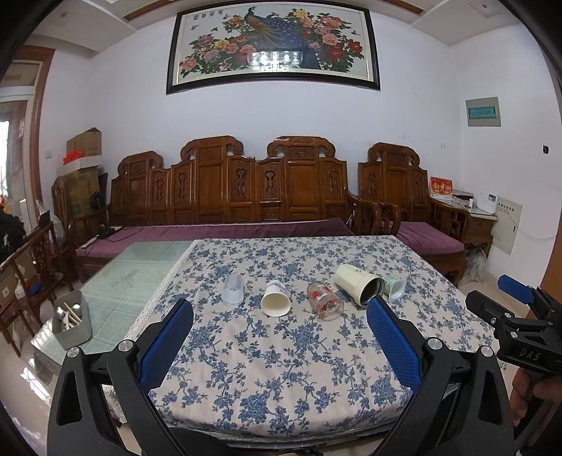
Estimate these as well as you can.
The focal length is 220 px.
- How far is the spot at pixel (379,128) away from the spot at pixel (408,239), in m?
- 0.987 meters
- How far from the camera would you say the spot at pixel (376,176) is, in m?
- 1.588 meters
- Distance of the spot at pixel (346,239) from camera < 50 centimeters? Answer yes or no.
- no
